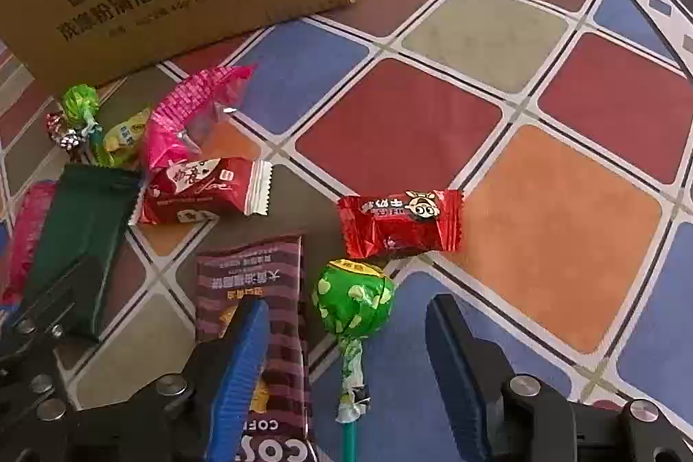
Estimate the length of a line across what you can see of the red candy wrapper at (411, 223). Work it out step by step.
Real size: about 3.9 cm
Opposite edges: (341, 229), (461, 220)
Apparent size = sqrt((461 - 341)^2 + (229 - 220)^2) = 120 px
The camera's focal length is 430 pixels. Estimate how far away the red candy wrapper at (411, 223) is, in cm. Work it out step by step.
Depth = focal length * real size / apparent size = 430 * 3.9 / 120 = 14.0 cm
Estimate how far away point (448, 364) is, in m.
0.086
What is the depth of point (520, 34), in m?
0.185
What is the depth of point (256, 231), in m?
0.163
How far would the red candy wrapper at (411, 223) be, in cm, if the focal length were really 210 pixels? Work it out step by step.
Depth = focal length * real size / apparent size = 210 * 3.9 / 120 = 6.8 cm
